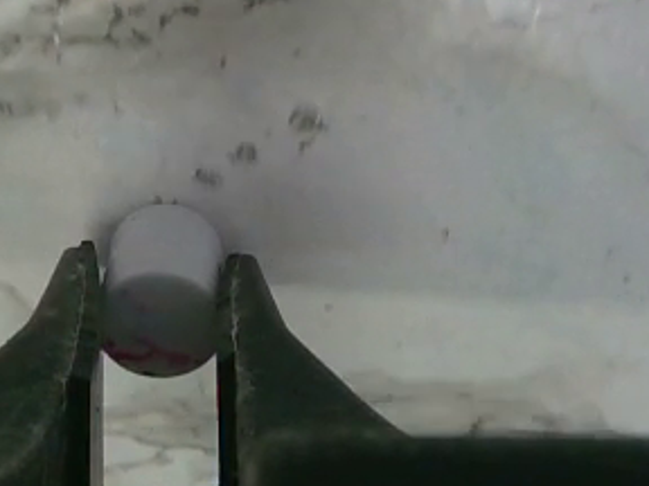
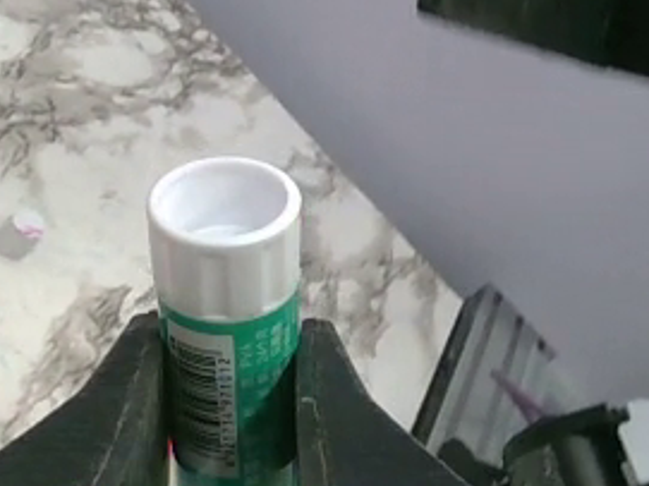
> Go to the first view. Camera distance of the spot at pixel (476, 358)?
Around 16.8 cm
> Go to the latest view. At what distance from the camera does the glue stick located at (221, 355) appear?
Around 12.1 cm
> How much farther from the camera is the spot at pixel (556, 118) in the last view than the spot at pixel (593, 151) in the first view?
61.7 cm
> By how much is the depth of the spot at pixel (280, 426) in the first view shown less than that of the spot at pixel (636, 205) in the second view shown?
69.2 cm
